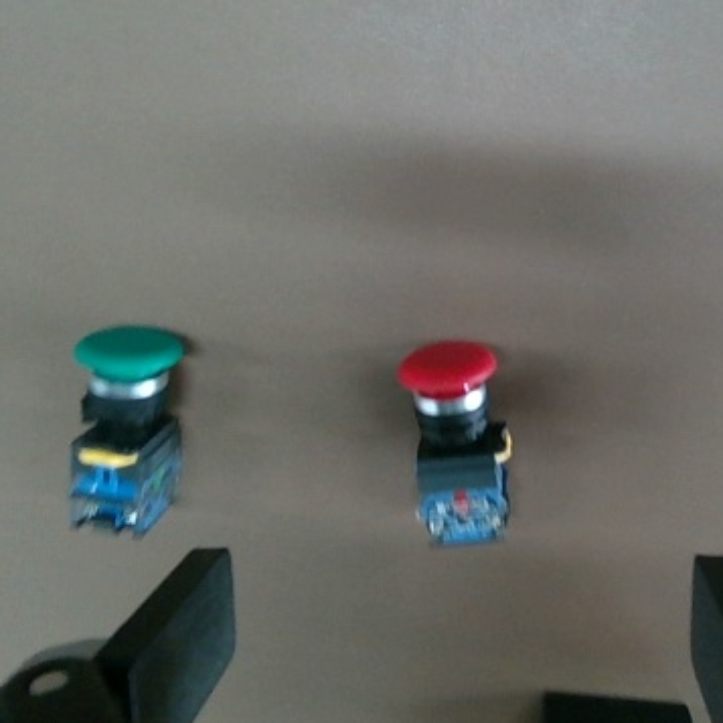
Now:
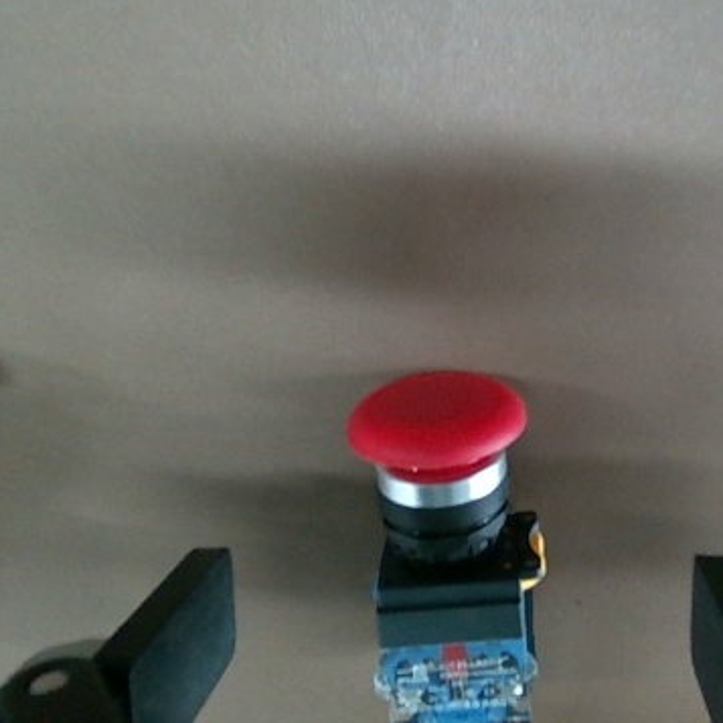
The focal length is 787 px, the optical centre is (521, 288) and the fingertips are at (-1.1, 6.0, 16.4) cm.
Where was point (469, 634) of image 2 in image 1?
[468, 485]
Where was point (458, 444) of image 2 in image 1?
[458, 380]
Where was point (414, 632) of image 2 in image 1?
[437, 485]
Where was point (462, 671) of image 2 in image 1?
[464, 507]
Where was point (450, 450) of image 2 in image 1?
[453, 383]
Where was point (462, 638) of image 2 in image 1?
[464, 488]
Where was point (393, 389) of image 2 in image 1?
[421, 351]
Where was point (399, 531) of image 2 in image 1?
[427, 428]
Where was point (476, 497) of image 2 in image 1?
[470, 409]
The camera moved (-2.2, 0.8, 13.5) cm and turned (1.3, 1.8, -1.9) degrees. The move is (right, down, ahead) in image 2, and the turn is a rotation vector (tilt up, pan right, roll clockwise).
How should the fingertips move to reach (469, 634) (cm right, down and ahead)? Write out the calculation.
Same point in image 1: (468, 485)
Lens distortion: small
Corrected for the turn = (468, 485) rotated by (-1.3, -1.8, 1.9) degrees = (436, 502)
Shift in y = 502 - 634 = -132 px
Pixels from centre = 502 - 288 = 214 px
Depth = (focal length * move down - pixels from centre * move ahead) / shift = (787 * 0.8 - 214 * 13.5) / (-132) = (629.6 - 2889) / (-132) = -2259.4 / (-132) = 17.1 cm
Right of the camera = (x - centre x) * depth / focal length = (469 - 521) * 17.1 / 787 = -1.1 cm
Down from the camera = (y - centre y) * depth / focal length = (634 - 288) * 17.1 / 787 = 7.5 cm
Offset = (right, down, depth) - fingertips = (-1.1, 7.5, 17.1) - (-1.1, 6.0, 16.4) = (0.0, 1.5, 0.7) cm
If I closed now, would that point be between the fingertips? maybe
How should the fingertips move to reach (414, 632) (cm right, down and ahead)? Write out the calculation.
Same point in image 1: (437, 485)
Lens distortion: small
Corrected for the turn = (437, 485) rotated by (-1.3, -1.8, 1.9) degrees = (404, 502)
Shift in y = 502 - 632 = -130 px
Pixels from centre = 502 - 288 = 214 px
Depth = (focal length * move down - pixels from centre * move ahead) / shift = (787 * 0.8 - 214 * 13.5) / (-130) = (629.6 - 2889) / (-130) = -2259.4 / (-130) = 17.4 cm
Right of the camera = (x - centre x) * depth / focal length = (414 - 521) * 17.4 / 787 = -2.4 cm
Down from the camera = (y - centre y) * depth / focal length = (632 - 288) * 17.4 / 787 = 7.6 cm
Offset = (right, down, depth) - fingertips = (-2.4, 7.6, 17.4) - (-1.1, 6.0, 16.4) = (-1.3, 1.6, 1.0) cm
If I closed now, would that point be between the fingertips? maybe
